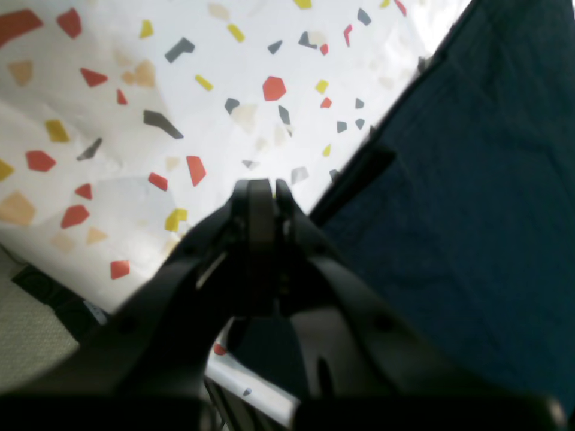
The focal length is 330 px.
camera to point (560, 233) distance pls approx. 31.3 cm
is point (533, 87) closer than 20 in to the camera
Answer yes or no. yes
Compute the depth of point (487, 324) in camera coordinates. approx. 27.5 cm
